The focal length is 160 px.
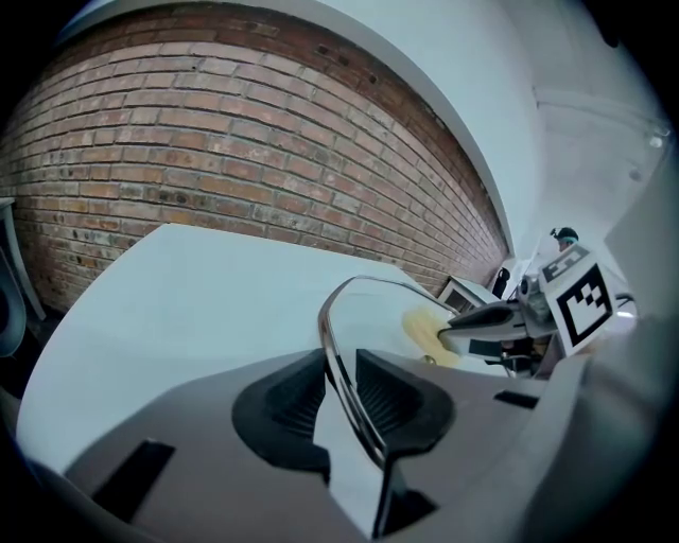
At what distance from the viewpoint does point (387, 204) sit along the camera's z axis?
638mm

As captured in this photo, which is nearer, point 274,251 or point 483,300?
point 274,251

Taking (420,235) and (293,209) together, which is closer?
(293,209)

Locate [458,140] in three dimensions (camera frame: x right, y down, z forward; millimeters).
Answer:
(571, -625, 527)

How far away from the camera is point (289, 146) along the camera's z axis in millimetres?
404

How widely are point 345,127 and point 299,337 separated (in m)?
0.611

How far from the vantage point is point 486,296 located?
1183 millimetres

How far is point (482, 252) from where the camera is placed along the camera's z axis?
1322mm

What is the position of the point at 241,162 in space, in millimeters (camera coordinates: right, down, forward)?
(-286, -321, 377)

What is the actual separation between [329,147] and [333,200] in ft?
0.594

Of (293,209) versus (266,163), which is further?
(293,209)

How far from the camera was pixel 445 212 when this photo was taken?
0.804 m

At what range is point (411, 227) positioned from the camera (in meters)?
0.760

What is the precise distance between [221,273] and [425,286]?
125.1 centimetres

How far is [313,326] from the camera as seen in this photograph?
220 mm

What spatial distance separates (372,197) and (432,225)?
1.474 ft

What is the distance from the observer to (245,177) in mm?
404

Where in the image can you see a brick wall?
(211, 139)
